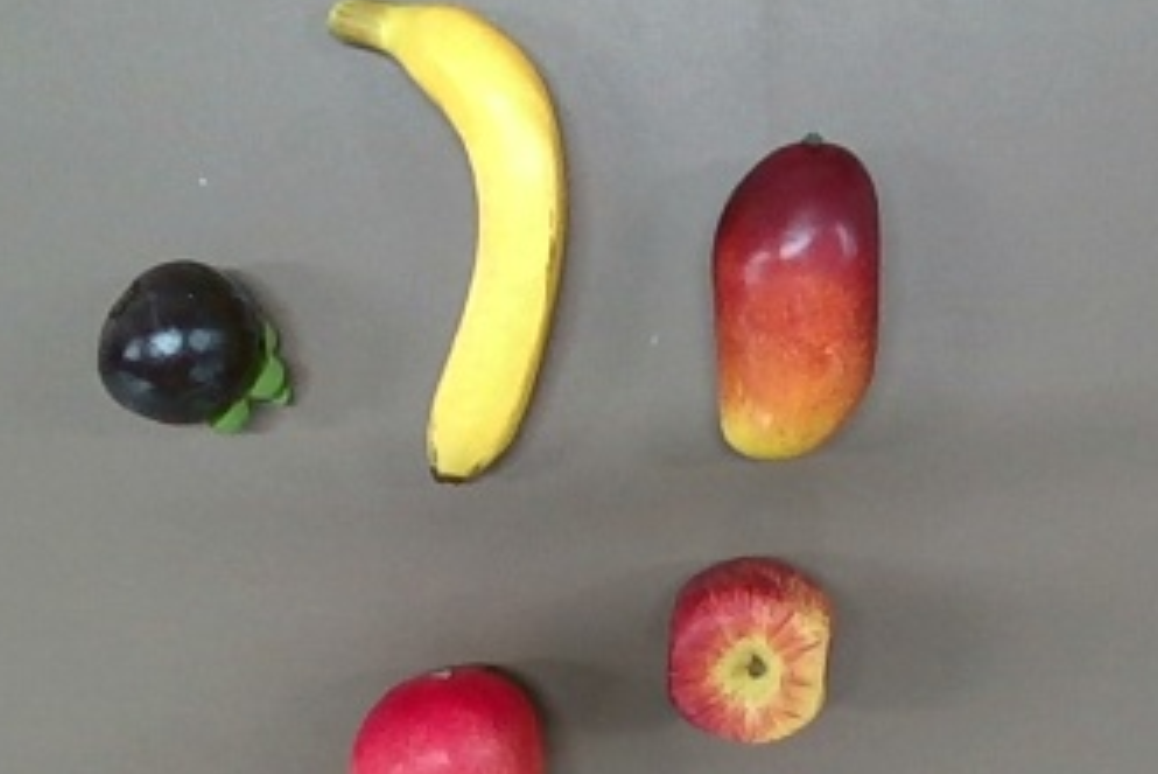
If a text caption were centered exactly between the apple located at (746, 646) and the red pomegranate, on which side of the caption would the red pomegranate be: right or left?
Left
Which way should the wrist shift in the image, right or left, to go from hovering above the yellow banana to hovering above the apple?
Right
